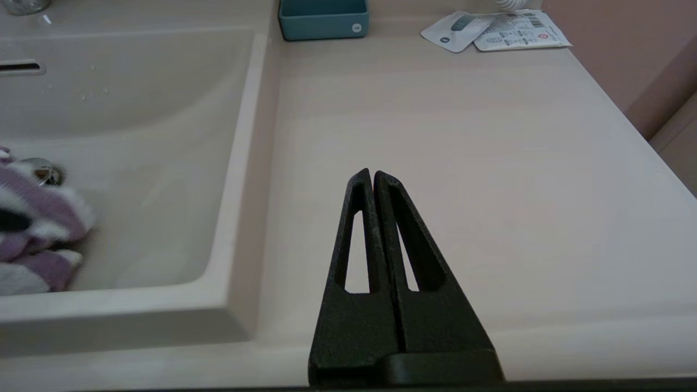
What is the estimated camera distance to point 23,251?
0.934 feet

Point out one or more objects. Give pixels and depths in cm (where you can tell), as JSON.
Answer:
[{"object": "drain plug", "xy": [46, 171], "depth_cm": 40.8}, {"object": "towel", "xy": [38, 218]}, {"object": "counter", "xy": [463, 164], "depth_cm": 33.5}]

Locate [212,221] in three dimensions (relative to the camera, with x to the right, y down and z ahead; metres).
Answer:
(-0.129, 0.022, 0.324)

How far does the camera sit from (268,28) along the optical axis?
0.398 m

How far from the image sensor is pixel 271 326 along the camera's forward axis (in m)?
0.247

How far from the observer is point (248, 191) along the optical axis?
0.271 m

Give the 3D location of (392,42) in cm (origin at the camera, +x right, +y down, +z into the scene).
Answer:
(5.6, -20.8, 46.7)

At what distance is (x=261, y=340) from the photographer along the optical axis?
24.1 cm

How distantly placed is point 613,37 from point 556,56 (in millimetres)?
233

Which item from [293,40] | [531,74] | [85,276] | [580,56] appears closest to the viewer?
[85,276]

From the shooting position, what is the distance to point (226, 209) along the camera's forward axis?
0.252 meters

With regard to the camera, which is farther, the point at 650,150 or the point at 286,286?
the point at 650,150

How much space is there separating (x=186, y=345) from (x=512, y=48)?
0.482 metres

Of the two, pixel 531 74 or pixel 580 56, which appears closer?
pixel 531 74

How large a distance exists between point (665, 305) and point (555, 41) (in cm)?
34.8

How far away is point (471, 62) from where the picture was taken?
0.436m

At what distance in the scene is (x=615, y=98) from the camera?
0.676 meters

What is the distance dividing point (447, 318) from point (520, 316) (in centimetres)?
20.9
